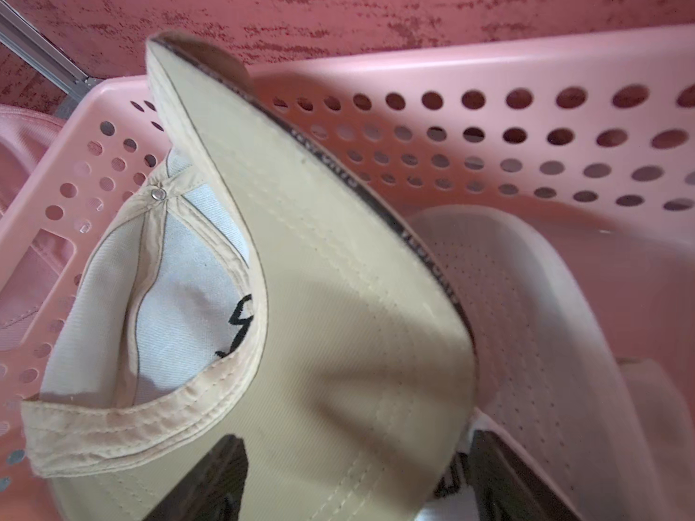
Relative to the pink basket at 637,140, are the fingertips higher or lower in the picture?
Lower.
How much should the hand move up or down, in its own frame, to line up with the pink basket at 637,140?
8 centimetres up.
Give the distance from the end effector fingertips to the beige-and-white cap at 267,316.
6 centimetres.
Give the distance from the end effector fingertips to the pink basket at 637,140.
13 centimetres.
